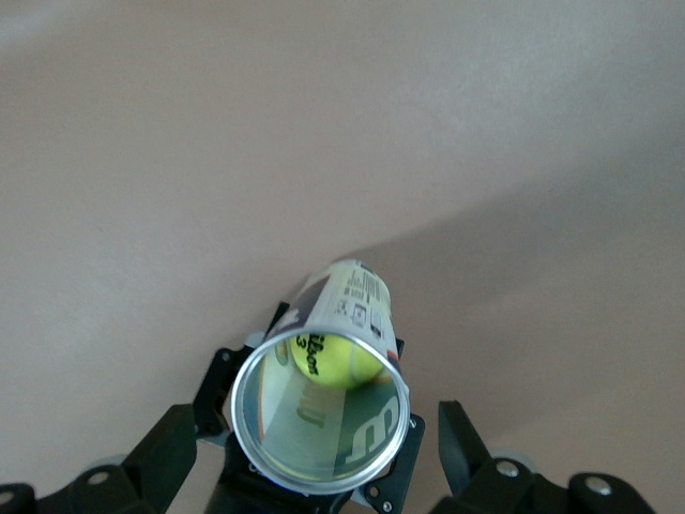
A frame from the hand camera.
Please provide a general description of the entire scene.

A clear tube with a printed label and a silver-coloured rim is seen from its open end, with a yellow-green tennis ball inside. Black mechanical parts with metal fasteners extend along the bottom of the view. The background is a plain, pale surface with a soft shadow to the right of the tube.

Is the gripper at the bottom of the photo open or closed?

The gripper appears to be open, with its black fingers apart.

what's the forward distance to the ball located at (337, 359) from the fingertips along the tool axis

Looks like 8.3 cm.

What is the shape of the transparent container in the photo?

The container is cylindrical.

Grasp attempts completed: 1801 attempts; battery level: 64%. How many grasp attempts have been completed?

A total of 1801 grasp attempts have been completed.

